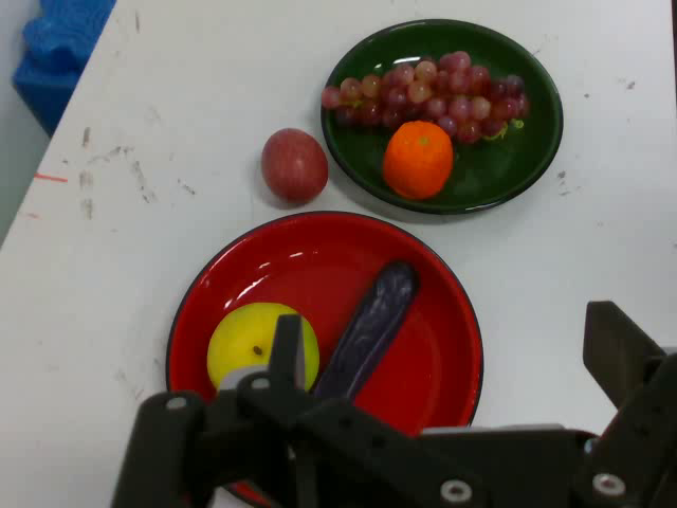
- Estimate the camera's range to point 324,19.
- 69.3 centimeters
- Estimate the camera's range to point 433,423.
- 48.7 centimeters
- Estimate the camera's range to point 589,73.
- 64.8 centimeters
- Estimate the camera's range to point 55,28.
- 78.3 centimeters
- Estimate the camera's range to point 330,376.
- 48.2 centimeters
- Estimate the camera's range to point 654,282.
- 54.6 centimeters
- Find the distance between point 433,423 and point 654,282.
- 22.9 centimeters
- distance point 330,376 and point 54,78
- 53.7 centimeters
